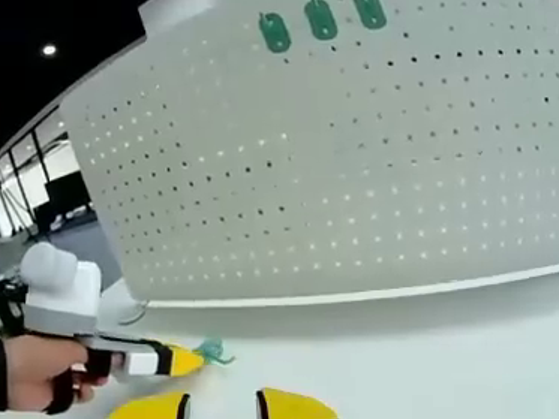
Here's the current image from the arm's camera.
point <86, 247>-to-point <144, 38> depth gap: 115.9 cm
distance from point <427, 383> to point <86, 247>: 236.5 cm
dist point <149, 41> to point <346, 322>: 40.6 cm
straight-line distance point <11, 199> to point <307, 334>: 589.2 cm
